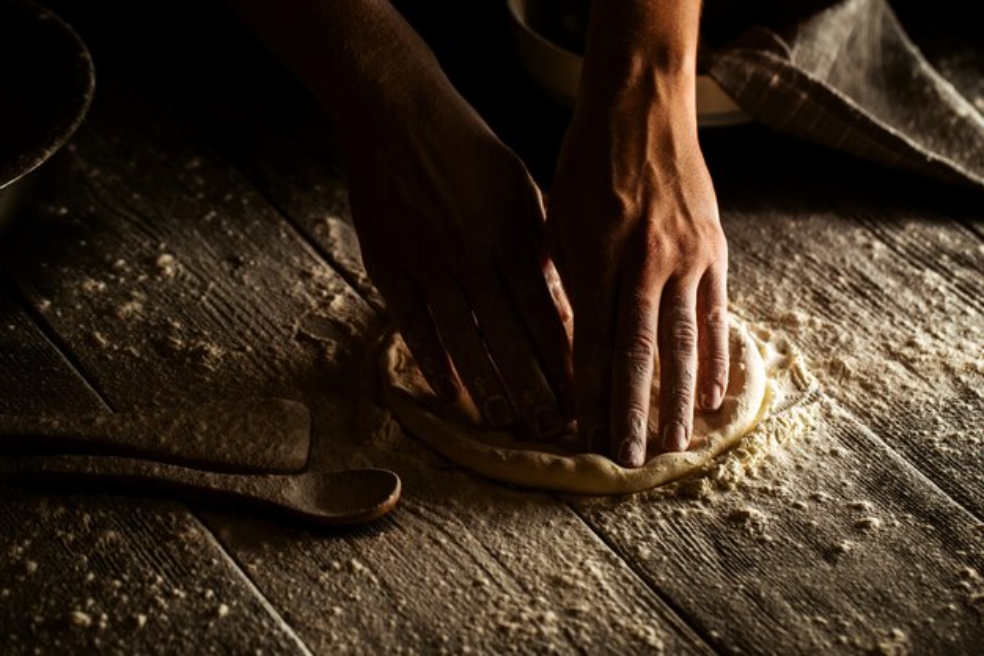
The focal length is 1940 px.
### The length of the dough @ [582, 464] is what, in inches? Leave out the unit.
7.1

